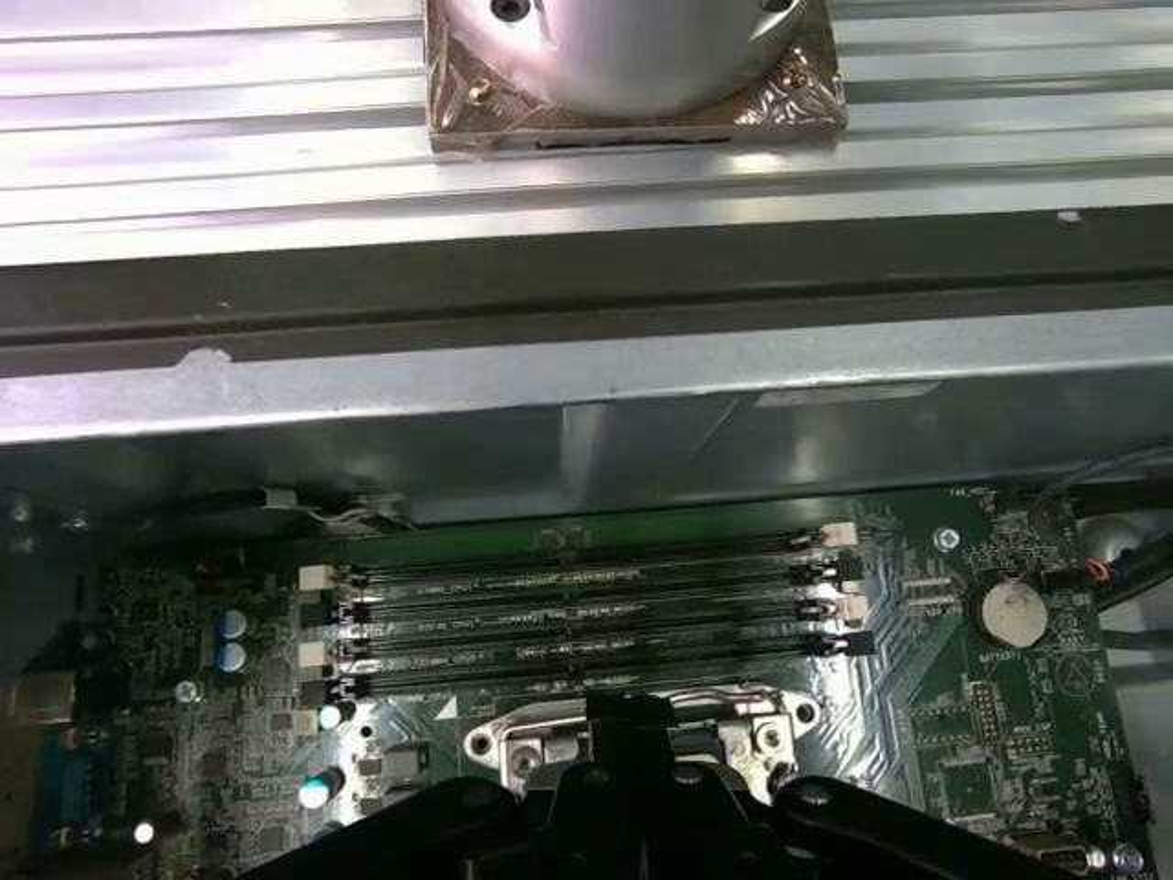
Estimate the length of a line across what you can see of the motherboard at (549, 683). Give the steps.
Real span: about 29.6 cm
Endpoints: (76, 683), (1109, 683)
Span in pixels = 1109 - 76 = 1033 px
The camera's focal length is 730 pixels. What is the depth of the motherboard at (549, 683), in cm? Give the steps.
Distance = focal length * real span / span in pixels = 730 * 29.6 / 1033 = 20.9 cm
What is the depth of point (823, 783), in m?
0.111
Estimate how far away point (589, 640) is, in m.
0.215
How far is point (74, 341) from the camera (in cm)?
7.4
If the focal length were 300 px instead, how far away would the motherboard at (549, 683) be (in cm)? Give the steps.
Distance = focal length * real span / span in pixels = 300 * 29.6 / 1033 = 8.6 cm
